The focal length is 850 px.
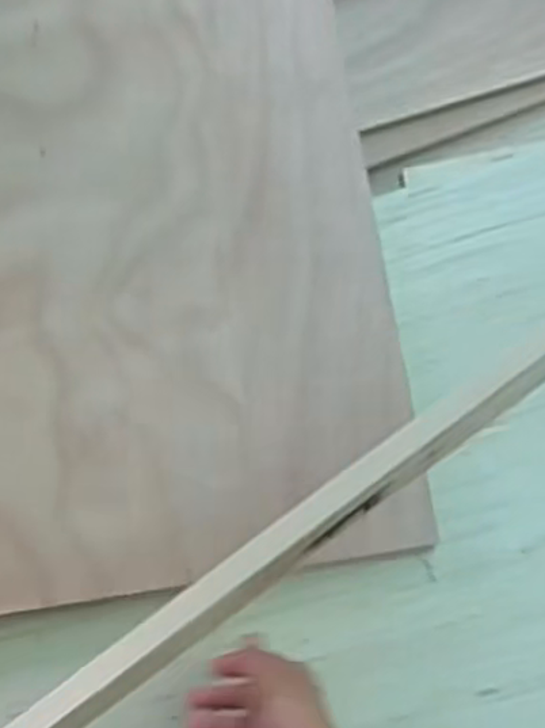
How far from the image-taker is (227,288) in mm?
761

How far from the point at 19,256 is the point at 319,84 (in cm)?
30.8

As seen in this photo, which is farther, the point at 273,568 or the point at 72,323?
the point at 72,323

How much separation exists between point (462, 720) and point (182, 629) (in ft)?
0.999

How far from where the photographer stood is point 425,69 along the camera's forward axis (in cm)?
88.6

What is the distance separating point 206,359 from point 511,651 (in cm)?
35.9

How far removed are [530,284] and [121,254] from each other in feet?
1.176

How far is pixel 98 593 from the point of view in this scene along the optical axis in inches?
27.12

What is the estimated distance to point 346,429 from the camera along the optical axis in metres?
0.747

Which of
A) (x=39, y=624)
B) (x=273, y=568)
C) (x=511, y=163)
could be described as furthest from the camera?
(x=511, y=163)

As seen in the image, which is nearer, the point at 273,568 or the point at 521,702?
the point at 273,568

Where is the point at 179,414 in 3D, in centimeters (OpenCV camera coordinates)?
(-8.2, 4.6, 73.2)

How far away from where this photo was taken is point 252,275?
30.15 inches

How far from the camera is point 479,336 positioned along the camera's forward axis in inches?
30.78

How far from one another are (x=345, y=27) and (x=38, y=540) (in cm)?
57.1

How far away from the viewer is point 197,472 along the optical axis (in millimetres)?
724

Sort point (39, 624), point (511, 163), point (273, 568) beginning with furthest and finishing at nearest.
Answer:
1. point (511, 163)
2. point (39, 624)
3. point (273, 568)

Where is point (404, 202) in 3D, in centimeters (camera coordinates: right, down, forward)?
(11.2, -13.6, 81.3)

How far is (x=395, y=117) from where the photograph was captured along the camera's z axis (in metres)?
0.864

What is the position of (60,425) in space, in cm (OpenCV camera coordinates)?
(-18.5, 5.4, 72.1)

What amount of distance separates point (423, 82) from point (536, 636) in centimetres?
52.0

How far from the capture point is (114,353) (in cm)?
74.0

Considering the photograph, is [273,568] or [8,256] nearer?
[273,568]
